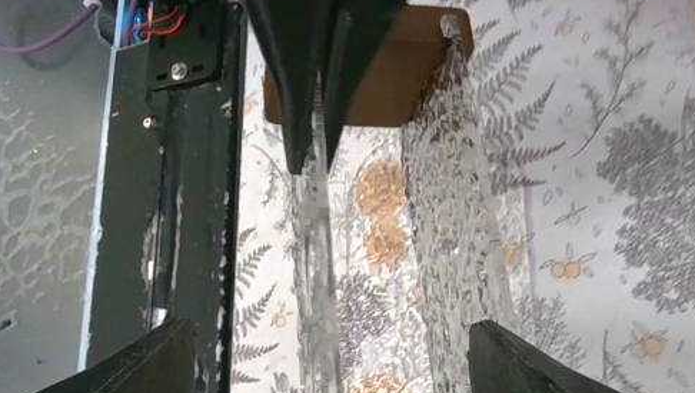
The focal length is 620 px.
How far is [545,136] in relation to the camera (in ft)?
1.322

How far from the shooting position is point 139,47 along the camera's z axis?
554 mm

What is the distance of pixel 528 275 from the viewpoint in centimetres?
37.7

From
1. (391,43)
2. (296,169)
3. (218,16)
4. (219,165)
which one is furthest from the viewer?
(218,16)

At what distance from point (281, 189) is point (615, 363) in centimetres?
25.1

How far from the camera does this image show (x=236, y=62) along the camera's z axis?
1.693 ft

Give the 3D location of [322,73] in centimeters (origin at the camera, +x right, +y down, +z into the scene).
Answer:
(-0.8, -3.7, 19.5)

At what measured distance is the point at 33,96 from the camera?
1.916 feet

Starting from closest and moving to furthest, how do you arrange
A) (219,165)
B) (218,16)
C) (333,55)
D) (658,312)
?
(333,55), (658,312), (219,165), (218,16)

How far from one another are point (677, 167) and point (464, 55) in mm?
201

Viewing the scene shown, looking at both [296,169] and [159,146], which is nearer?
[296,169]

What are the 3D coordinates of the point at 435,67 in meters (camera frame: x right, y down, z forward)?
(0.035, -0.051, 0.256)

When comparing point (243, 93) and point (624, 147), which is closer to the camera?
point (624, 147)

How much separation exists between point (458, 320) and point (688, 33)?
0.281m

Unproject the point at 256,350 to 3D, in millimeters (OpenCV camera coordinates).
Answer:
(-64, 108, 423)

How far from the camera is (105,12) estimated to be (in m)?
0.587

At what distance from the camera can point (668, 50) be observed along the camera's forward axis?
15.51 inches

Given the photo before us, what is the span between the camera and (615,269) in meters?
0.362

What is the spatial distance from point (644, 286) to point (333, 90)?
249 mm

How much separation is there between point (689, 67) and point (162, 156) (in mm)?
379

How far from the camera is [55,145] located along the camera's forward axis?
553mm

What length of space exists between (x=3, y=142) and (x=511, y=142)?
0.463m

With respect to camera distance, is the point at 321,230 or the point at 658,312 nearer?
the point at 321,230
